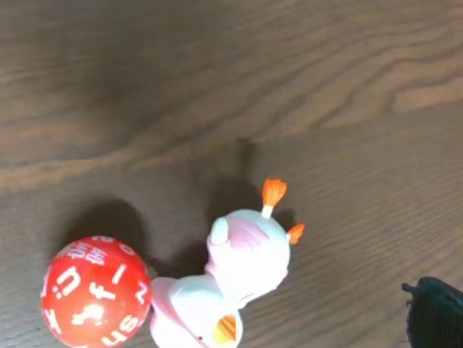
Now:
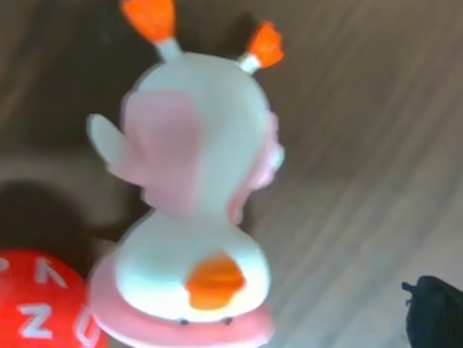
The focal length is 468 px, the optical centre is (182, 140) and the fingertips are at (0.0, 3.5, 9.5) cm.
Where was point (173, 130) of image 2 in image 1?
[244, 245]
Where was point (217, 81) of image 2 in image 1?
[276, 238]
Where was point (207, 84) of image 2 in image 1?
[274, 238]
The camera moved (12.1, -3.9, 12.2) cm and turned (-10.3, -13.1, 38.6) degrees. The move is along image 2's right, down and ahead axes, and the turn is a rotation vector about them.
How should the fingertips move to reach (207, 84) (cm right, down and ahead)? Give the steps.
In image 1: (274, 238)
Lens distortion: small
With the camera's turn undone = (274, 238) rotated by (10.3, 13.1, -38.6) degrees = (401, 42)
Shift in x = 401 - 207 = 194 px
Pixels from centre = 401 - 182 = 219 px
Depth = (focal length * move right - pixels from centre * move ahead) / shift = (468 * 12.1 - 219 * 12.2) / 194 = (5662.8 - 2671.8) / 194 = 2991 / 194 = 15.4 cm
Right of the camera = (x - centre x) * depth / focal length = (207 - 182) * 15.4 / 468 = 0.8 cm
Down from the camera = (y - centre y) * depth / focal length = (84 - 140) * 15.4 / 468 = -1.8 cm
Offset = (right, down, depth) - fingertips = (0.8, -1.8, 15.4) - (0.0, 3.5, 9.5) = (0.8, -5.3, 5.9) cm
Between the fingers? no
